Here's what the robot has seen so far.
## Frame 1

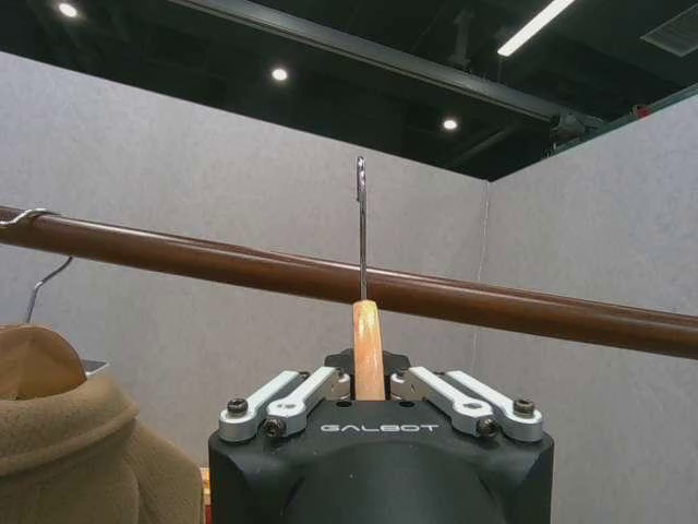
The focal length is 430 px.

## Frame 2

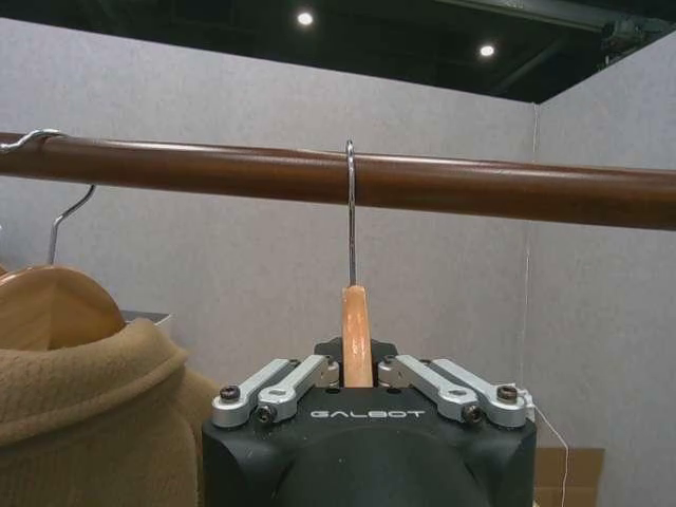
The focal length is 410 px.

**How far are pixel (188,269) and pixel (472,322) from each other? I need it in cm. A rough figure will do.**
66

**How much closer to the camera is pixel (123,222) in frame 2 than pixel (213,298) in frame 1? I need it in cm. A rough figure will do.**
28

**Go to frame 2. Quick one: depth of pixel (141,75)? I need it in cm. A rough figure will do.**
86

